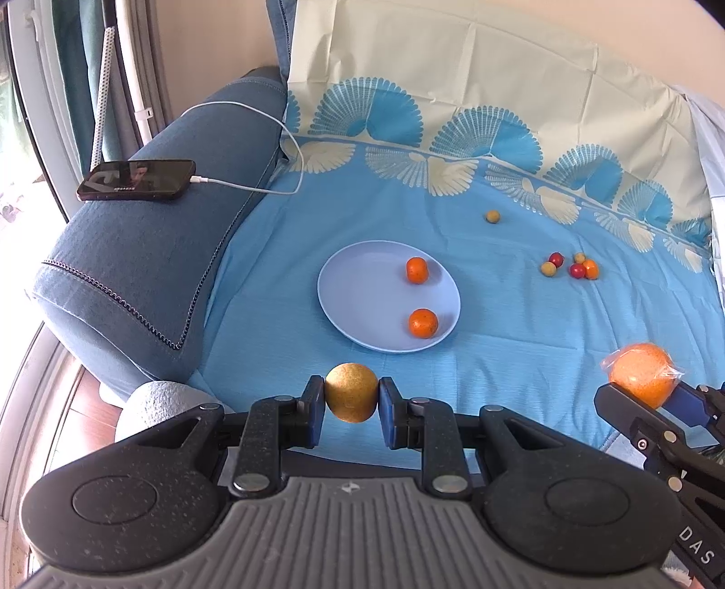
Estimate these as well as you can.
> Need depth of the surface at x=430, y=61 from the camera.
Somewhere near 58.9 cm.
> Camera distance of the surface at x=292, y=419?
Around 10.1 cm.
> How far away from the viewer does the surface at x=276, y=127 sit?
Depth: 62.4 cm.
